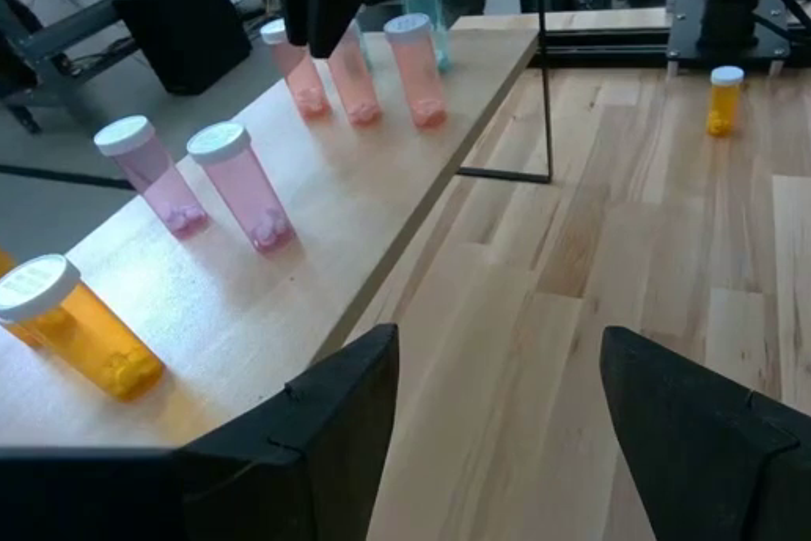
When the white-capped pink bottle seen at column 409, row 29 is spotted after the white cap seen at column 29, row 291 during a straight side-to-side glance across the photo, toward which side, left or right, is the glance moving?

right

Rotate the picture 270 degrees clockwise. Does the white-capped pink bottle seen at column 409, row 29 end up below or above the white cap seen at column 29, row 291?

above

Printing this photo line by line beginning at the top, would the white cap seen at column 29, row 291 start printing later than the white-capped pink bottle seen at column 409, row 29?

yes

